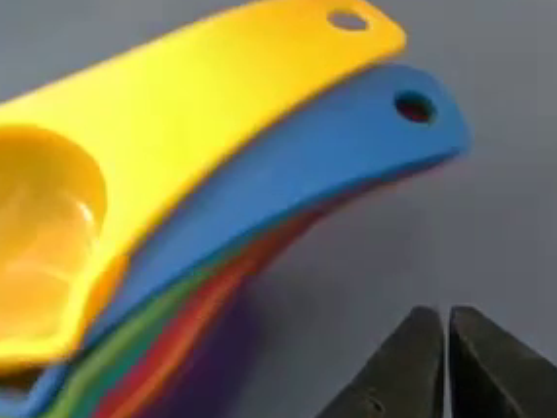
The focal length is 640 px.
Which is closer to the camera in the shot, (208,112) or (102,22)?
(208,112)

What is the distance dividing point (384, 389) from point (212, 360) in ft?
0.380

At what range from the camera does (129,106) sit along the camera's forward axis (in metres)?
0.134

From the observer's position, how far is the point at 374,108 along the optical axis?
5.31 inches

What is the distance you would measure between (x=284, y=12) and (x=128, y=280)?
6.6 cm

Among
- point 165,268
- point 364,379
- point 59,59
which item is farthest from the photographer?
point 59,59

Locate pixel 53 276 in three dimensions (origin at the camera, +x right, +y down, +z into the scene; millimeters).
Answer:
(-42, 13, 130)

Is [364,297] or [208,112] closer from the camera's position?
[208,112]

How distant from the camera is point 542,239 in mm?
180

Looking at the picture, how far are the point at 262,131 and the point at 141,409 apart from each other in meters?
0.061

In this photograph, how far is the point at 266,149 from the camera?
12.9cm

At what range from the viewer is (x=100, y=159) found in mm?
129

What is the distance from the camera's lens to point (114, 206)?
0.124 metres

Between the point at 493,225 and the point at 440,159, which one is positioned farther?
the point at 493,225

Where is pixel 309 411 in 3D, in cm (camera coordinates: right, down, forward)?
(0.9, 5.4, 16.9)

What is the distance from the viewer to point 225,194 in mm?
126

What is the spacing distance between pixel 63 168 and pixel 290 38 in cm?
5.3

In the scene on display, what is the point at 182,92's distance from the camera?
5.28 inches

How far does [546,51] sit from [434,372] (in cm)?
17.7

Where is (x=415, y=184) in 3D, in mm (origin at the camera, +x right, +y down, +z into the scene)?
(44, -8, 197)

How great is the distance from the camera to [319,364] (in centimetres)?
17.4

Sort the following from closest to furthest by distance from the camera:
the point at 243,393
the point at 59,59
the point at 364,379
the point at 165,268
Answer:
the point at 364,379 < the point at 165,268 < the point at 243,393 < the point at 59,59

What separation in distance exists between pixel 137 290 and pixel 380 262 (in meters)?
0.086
